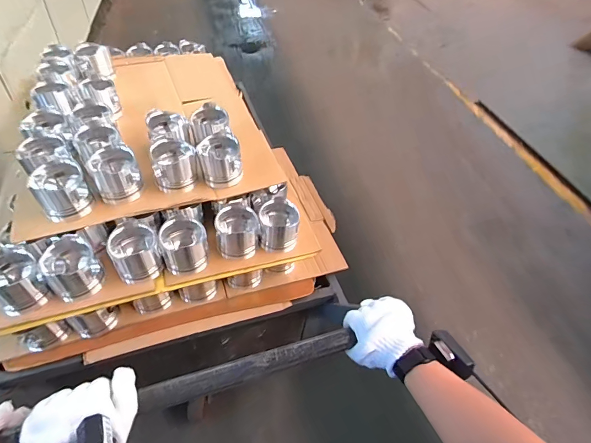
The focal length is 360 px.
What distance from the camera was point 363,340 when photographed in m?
0.547

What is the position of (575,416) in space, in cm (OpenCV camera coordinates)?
(111.5, 77.9, 142.4)

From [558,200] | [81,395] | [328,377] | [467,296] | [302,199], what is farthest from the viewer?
[558,200]

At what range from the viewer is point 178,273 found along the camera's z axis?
733mm

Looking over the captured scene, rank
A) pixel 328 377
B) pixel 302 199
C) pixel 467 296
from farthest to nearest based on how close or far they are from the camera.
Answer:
pixel 467 296
pixel 328 377
pixel 302 199

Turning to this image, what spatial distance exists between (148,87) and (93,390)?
865mm

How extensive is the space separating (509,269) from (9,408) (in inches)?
81.27

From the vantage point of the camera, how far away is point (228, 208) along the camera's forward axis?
73.9 centimetres

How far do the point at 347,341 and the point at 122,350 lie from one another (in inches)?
19.55

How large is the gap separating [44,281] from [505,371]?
5.558 feet

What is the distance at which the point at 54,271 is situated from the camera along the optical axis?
0.640 metres

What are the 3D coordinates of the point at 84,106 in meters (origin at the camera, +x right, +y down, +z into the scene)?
(-0.477, -0.261, 0.809)

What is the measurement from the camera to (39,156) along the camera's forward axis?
2.262ft

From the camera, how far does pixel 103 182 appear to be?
27.01 inches

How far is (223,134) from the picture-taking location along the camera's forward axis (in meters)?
0.750

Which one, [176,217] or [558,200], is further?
[558,200]

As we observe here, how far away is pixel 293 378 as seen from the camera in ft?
4.785

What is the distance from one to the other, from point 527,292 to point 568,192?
1.142m

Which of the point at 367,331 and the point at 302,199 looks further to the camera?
the point at 302,199

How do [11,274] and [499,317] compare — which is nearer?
[11,274]

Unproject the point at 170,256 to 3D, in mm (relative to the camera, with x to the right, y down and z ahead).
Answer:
(-247, 69, 704)

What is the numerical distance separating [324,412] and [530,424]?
0.843 meters

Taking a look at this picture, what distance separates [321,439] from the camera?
1385mm
